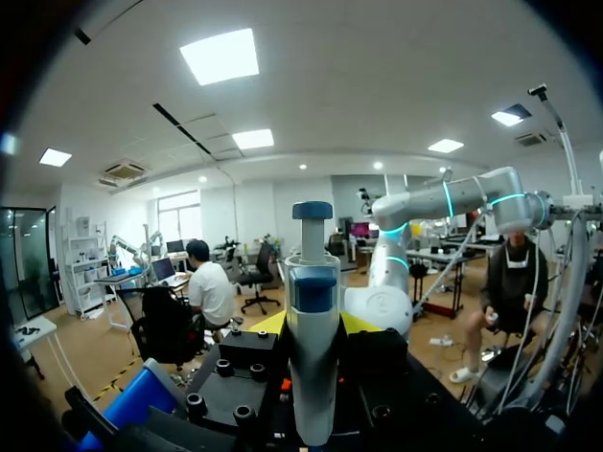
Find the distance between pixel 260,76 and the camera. Looks like 155.6 centimeters.
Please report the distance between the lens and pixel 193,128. Pixel 193,128 sits about 226.8 centimeters away.
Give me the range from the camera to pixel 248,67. Approximately 132.8 centimeters.
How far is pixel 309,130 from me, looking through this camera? 295.3 centimeters from the camera.
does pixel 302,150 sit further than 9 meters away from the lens No
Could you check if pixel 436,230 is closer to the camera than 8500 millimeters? Yes
